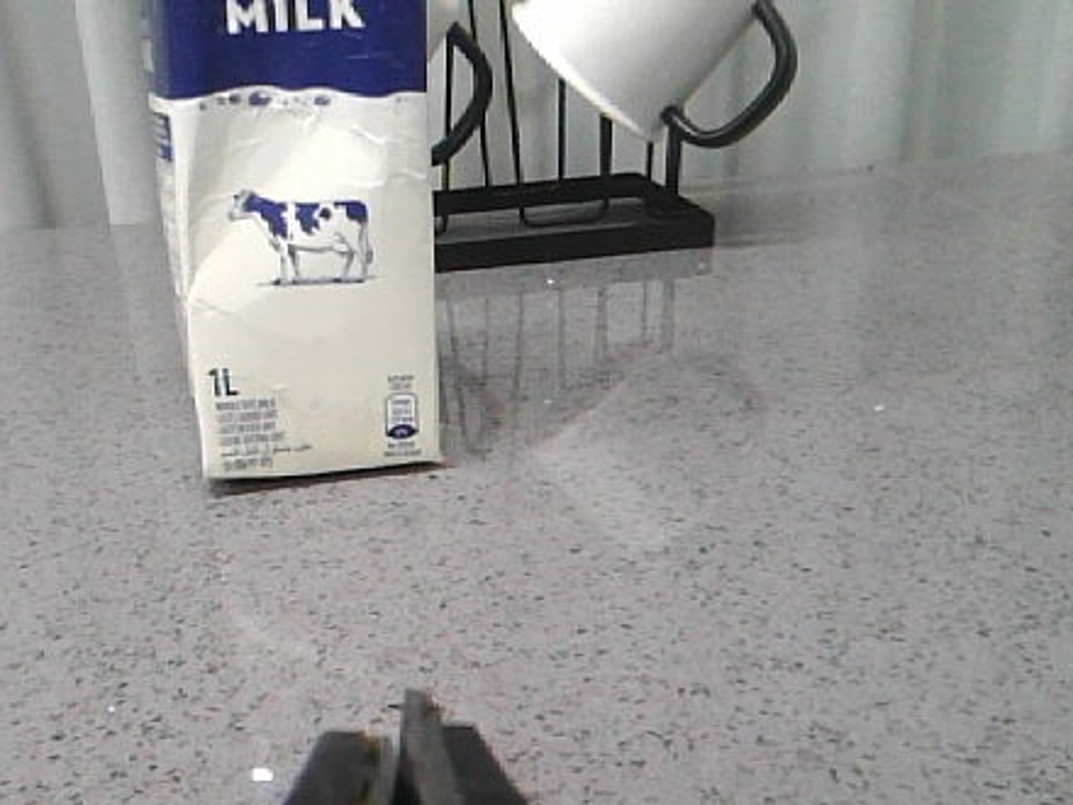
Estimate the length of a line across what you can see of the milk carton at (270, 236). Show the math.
Physical span ≈ 7.2 cm
Edge pixels: (169, 240), (430, 231)
Span in the image = sqrt((430 - 169)^2 + (240 - 231)^2) = 261 px
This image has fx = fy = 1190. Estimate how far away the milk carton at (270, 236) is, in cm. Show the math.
Distance from the camera = focal length * physical span / span in the image = 1190 * 7.2 / 261 = 32.8 cm
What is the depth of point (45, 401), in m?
0.452
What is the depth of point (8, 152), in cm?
72.5
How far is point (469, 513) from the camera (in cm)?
34.1
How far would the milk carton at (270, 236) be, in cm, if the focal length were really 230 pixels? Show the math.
Distance from the camera = focal length * physical span / span in the image = 230 * 7.2 / 261 = 6.3 cm
